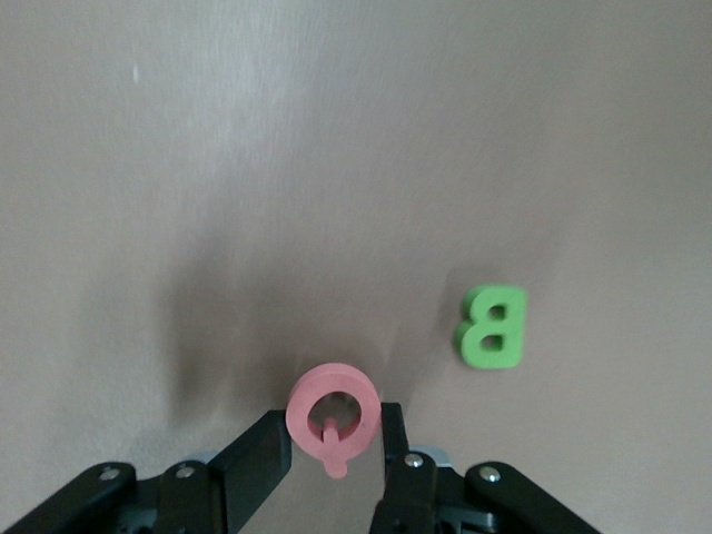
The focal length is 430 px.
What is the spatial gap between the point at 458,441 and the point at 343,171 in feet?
0.382

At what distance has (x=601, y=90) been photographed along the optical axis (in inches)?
6.61

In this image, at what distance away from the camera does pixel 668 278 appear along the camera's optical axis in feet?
0.607

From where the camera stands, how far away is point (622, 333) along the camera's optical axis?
18.4cm

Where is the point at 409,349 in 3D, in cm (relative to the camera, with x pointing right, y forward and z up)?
(2.0, 16.6, -3.1)

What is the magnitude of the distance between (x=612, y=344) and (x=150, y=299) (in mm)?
185

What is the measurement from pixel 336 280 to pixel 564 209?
0.096 metres

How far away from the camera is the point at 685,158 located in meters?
0.179

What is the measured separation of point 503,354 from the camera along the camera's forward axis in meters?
0.165

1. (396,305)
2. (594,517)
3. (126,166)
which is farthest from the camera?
(594,517)

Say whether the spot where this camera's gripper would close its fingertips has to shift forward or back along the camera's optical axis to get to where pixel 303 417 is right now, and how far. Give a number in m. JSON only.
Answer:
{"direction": "back", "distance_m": 0.021}

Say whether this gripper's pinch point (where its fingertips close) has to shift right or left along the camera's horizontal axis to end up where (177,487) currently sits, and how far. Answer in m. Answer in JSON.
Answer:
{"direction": "left", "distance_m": 0.033}

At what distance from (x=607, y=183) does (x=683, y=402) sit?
0.109 meters

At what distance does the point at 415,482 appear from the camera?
0.347ft

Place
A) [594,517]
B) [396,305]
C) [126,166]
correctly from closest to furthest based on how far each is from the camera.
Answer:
[126,166], [396,305], [594,517]

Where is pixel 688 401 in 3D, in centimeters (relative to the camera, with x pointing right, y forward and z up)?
(15.1, 19.6, -6.1)

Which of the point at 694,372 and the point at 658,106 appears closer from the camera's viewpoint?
the point at 658,106

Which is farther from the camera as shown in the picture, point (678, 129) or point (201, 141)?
point (678, 129)

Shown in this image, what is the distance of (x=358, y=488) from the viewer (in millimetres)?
169

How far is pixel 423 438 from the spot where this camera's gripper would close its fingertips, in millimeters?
38

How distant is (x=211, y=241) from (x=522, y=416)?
0.142m

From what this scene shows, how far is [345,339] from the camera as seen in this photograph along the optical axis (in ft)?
0.524

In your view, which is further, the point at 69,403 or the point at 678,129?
the point at 678,129

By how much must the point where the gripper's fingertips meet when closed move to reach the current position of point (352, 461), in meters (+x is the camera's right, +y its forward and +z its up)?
(0.008, 0.002, -0.015)

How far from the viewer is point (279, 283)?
15.3cm

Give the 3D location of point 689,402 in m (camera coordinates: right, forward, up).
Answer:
(0.152, 0.196, -0.061)

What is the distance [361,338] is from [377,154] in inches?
2.67
